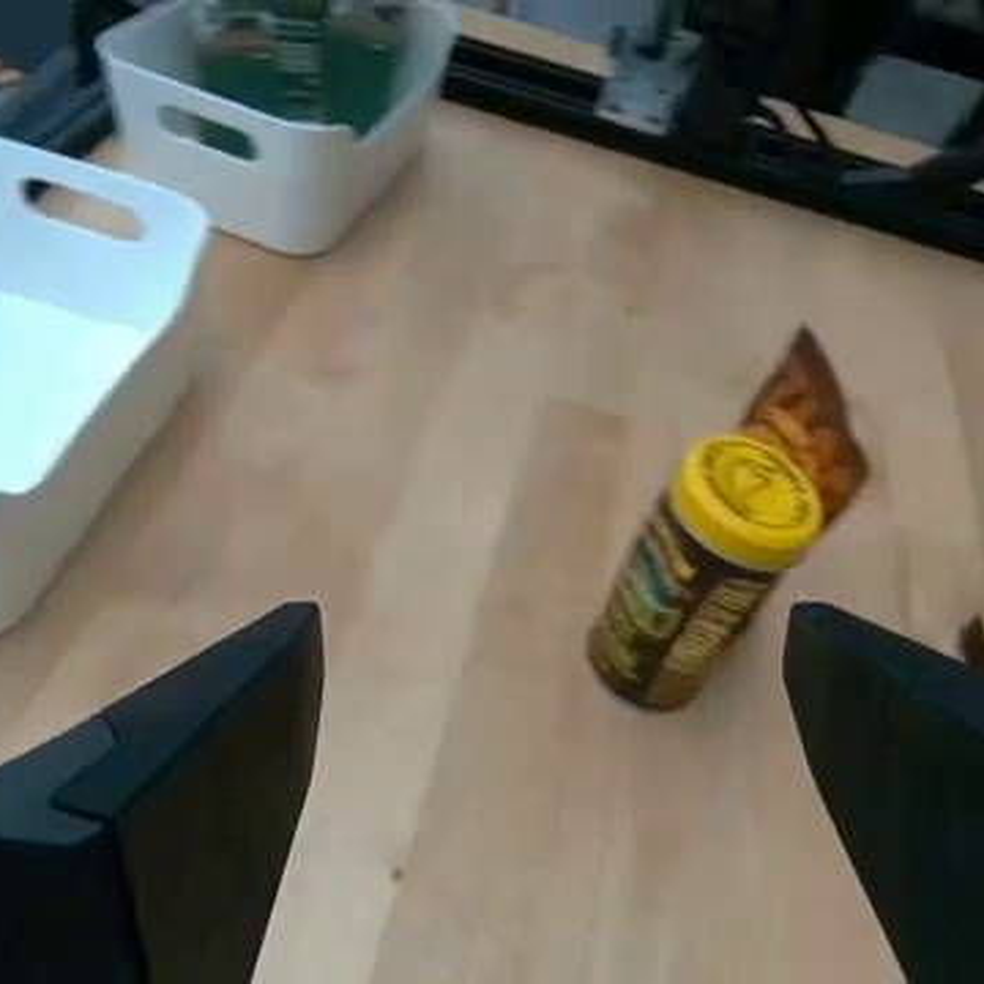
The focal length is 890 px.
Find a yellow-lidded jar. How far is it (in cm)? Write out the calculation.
Location: (703, 564)
Edges: (644, 529), (751, 613)
Size in pixels = √((751 − 644)² + (613 − 529)²) = 136 px
Real size ≈ 4.5 cm
Distance = focal length × real size / size in pixels = 890 × 4.5 / 136 = 29.4 cm
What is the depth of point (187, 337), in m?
0.39
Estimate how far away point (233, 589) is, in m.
0.35
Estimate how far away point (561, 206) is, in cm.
58.5
